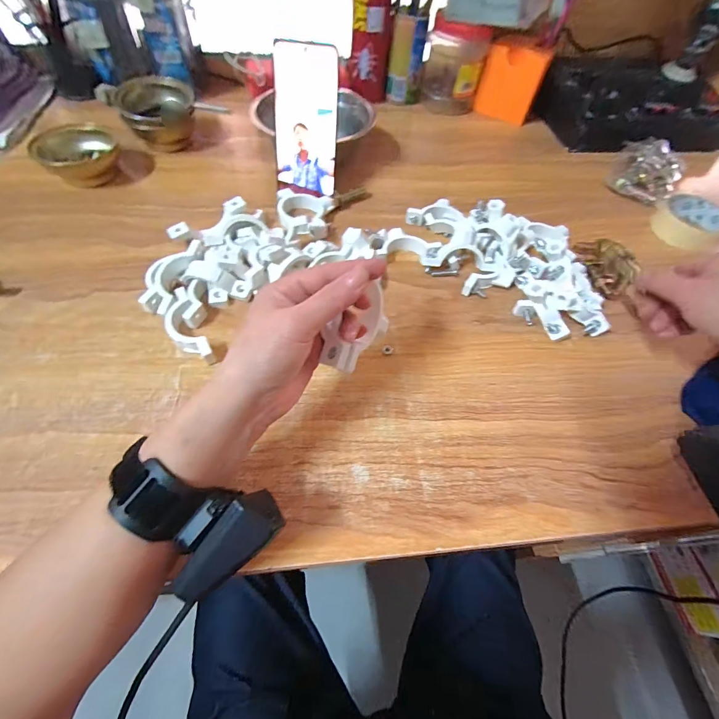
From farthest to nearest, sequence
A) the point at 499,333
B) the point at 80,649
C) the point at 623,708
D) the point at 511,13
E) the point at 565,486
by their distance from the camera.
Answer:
the point at 623,708, the point at 511,13, the point at 499,333, the point at 565,486, the point at 80,649

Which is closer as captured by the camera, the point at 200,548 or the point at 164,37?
the point at 200,548

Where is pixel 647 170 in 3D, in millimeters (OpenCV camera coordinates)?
(424, -278, 527)

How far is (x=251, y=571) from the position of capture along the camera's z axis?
244mm

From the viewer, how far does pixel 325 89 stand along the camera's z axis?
41.5 cm

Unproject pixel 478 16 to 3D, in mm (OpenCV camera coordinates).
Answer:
(182, -527, 550)

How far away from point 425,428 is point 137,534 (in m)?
0.217

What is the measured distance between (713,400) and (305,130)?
51.5 cm

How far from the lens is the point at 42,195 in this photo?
460 millimetres

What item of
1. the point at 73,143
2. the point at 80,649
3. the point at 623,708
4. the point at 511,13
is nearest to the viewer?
the point at 80,649

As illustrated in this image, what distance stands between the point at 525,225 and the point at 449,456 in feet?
1.067

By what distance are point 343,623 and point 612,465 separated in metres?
0.803

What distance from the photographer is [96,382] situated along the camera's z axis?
0.318m

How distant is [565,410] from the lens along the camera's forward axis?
0.333m

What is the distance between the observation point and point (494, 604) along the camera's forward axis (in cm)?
47.2

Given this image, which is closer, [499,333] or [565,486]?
[565,486]

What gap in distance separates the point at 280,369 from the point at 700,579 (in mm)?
1081

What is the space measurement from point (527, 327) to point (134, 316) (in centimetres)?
40.3

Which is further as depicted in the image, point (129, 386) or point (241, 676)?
point (241, 676)

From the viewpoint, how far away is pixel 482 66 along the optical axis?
61.5 centimetres

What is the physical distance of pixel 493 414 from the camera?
1.064 ft

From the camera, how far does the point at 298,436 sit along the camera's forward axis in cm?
30.2

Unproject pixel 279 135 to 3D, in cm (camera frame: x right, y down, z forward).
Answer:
(-9.9, -27.5, 44.1)
